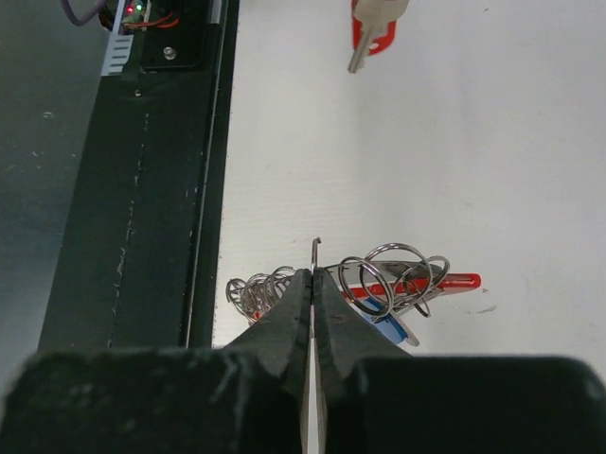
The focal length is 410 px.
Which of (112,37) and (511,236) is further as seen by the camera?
(112,37)

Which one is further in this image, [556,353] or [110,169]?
[110,169]

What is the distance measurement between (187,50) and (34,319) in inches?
12.22

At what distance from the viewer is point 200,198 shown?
15.77 inches

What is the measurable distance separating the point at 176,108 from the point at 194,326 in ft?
0.748

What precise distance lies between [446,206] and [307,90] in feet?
0.606

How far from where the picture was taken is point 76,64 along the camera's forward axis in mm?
471

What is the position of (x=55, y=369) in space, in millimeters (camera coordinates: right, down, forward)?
(-20, 12, 33)

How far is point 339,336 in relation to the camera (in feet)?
0.278

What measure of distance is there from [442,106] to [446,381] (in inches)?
16.21

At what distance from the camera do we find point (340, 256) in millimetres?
363

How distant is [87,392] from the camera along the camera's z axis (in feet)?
0.104

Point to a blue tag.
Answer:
(390, 328)

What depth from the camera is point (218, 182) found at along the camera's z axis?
403 millimetres

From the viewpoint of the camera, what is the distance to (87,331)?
0.368 metres

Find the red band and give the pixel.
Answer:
[450, 281]

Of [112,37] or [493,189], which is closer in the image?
[493,189]

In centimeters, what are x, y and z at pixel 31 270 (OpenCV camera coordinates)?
(-25.9, 4.1, 39.5)

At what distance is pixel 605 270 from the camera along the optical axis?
0.333 m
